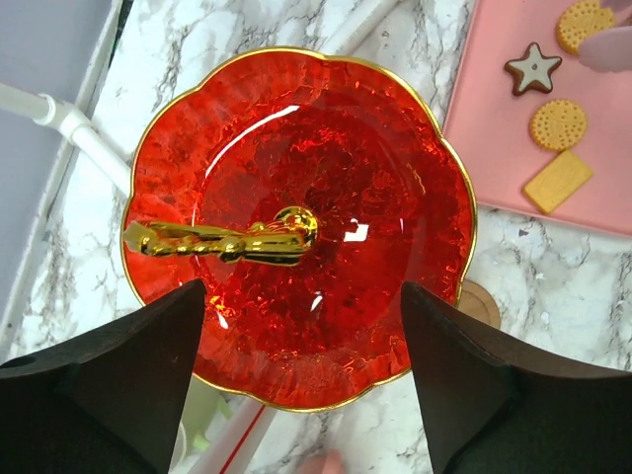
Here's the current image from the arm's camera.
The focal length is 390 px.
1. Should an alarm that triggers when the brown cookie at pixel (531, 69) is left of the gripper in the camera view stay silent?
yes
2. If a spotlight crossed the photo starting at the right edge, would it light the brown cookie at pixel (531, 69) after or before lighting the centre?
before
